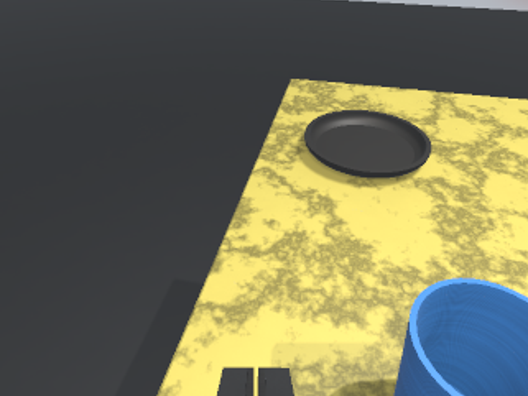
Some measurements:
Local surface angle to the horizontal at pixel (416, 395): 82°
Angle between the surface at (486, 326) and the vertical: 8°
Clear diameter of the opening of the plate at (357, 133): 12.4cm
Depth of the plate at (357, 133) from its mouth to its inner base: 1.3cm
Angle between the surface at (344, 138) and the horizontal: 0°
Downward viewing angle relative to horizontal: 38°
